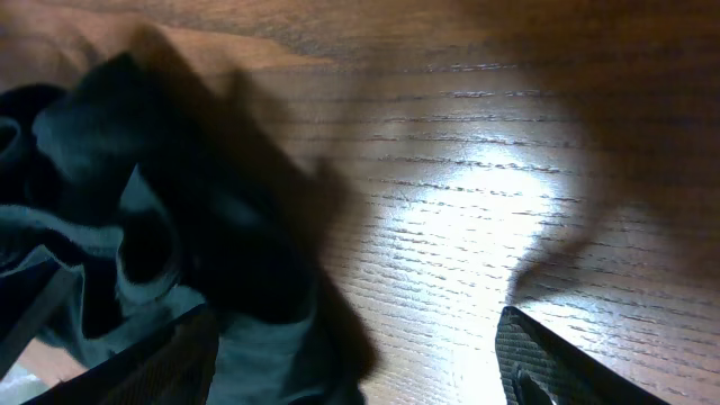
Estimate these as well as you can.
Distance from the jaw tips to the dark cloth at x=128, y=208 along the approach axis (inches)? Tell me briefly. Answer: 1.2 inches along the approach axis.
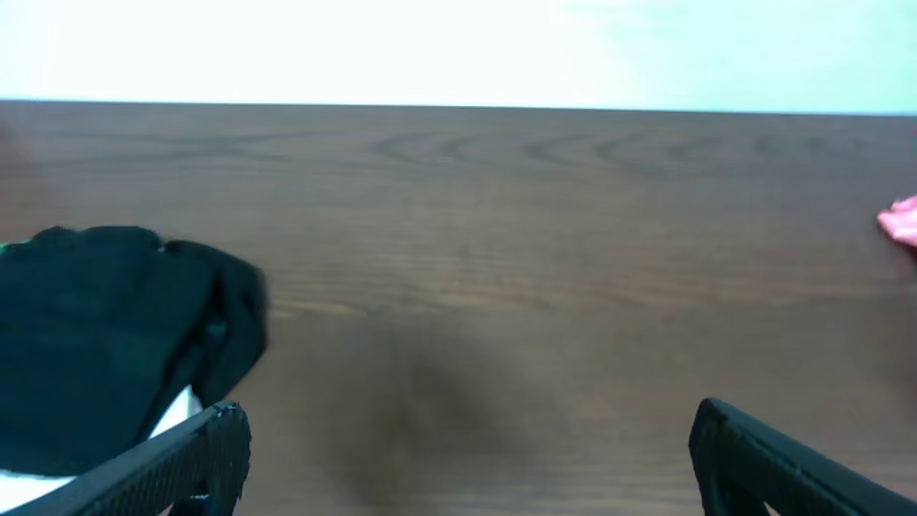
Distance from the jaw tips to the dark cloth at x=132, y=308 along the approach axis (inches)? Tell me briefly. Answer: 7.4 inches along the approach axis.
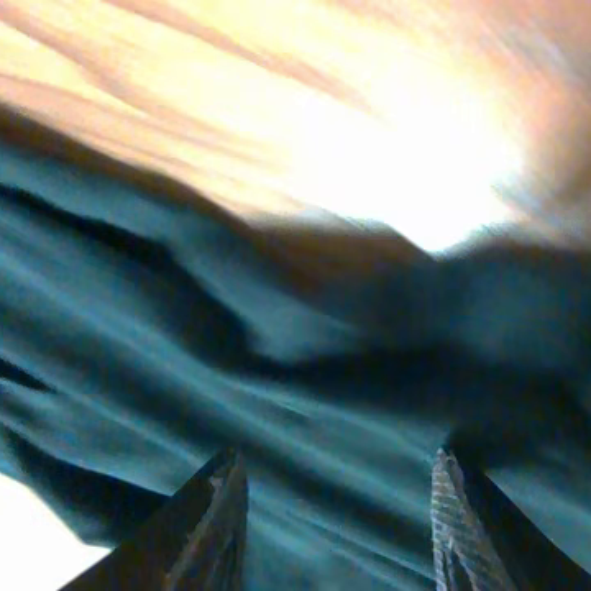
Distance from the jaw tips to the dark cloth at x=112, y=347 along the approach axis (inches)? Tell me briefly. Answer: 2.6 inches along the approach axis.
